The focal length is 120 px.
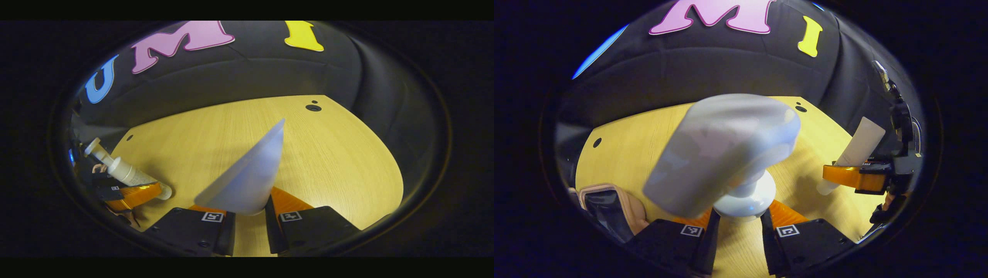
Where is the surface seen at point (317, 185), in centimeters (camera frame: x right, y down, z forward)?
(11.4, 6.8, 15.2)

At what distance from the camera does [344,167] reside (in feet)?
0.52

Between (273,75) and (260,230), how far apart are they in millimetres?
494

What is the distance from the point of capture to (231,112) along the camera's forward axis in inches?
13.63

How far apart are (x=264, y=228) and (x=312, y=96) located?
1.719 feet

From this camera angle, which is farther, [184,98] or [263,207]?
[184,98]

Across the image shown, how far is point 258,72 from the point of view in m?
0.33

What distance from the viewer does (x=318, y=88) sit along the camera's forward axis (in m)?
0.38

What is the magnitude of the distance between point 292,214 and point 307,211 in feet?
0.04

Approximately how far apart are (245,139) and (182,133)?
0.655 ft

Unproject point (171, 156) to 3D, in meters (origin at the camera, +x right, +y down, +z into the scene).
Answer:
(-0.194, 0.023, 0.249)

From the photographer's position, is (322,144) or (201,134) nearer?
(322,144)

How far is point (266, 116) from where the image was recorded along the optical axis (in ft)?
0.98

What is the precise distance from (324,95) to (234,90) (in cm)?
42.8

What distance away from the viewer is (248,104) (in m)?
0.38

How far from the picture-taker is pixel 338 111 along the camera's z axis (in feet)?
0.95

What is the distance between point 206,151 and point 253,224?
18.5 cm

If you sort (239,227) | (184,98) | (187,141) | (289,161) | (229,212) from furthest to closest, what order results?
(184,98)
(187,141)
(289,161)
(239,227)
(229,212)

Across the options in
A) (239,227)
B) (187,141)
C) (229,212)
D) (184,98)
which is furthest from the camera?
(184,98)

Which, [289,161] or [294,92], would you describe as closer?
[289,161]

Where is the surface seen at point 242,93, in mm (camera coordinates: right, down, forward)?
(-18, -240, 403)

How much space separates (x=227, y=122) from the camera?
1.001 ft

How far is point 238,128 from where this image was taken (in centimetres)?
27.8
